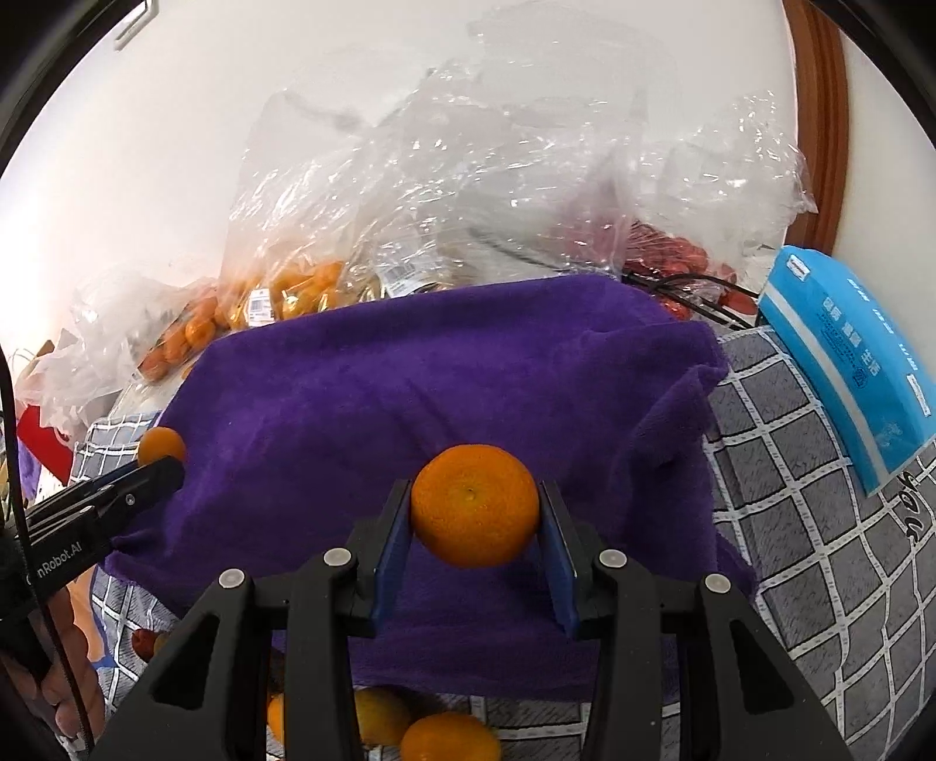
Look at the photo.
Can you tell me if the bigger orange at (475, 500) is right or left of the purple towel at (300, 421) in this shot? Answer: right
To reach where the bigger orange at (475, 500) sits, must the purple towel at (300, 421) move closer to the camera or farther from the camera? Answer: closer
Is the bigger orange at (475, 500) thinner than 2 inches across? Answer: yes
